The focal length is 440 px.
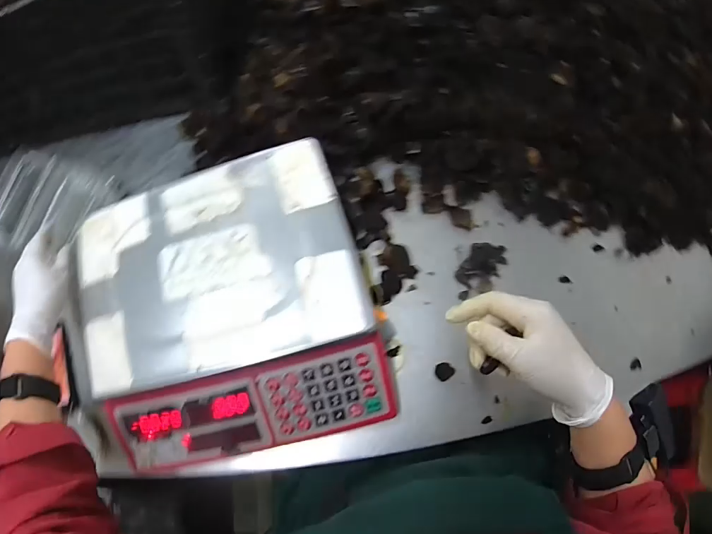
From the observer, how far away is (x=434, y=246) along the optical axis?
1.757 ft

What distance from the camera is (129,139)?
594 millimetres

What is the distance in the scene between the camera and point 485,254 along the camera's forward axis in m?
0.525

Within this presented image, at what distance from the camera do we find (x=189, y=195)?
1.438ft

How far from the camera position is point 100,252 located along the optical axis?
0.420 meters

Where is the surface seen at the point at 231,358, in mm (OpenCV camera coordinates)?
(-111, 83, 376)

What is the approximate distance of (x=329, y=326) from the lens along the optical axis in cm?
39.0

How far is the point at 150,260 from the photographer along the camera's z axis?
412 millimetres

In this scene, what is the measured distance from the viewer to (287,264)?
1.341ft

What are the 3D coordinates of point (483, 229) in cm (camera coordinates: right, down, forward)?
(16.6, -4.8, 54.2)

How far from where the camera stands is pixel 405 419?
468mm

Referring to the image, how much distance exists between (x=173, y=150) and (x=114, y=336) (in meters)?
0.315

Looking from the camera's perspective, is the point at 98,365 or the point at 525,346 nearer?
the point at 525,346

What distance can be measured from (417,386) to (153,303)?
301 mm

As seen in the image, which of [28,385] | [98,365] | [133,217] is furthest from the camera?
[133,217]

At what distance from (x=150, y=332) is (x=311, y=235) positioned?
18.4 cm

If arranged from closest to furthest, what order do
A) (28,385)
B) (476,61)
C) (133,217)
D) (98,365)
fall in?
1. (28,385)
2. (98,365)
3. (133,217)
4. (476,61)

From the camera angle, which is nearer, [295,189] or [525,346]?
[525,346]

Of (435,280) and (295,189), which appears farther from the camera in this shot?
(435,280)

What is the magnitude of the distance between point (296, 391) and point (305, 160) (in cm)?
23.8

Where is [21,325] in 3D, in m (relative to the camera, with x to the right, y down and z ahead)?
(-0.326, 0.057, 0.333)

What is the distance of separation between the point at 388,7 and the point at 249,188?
324 millimetres

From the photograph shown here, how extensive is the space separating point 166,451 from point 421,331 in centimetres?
31.5
